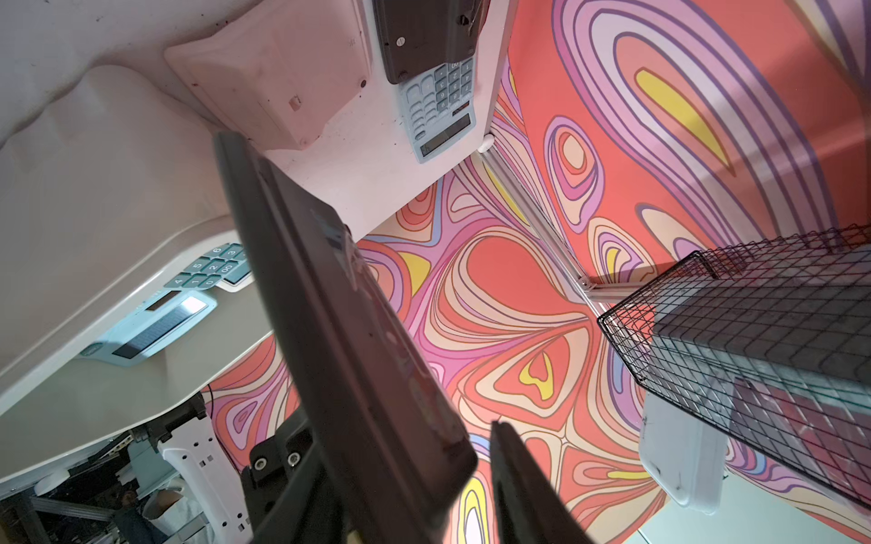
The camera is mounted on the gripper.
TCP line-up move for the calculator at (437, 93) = 0.1cm left / 9.9cm up
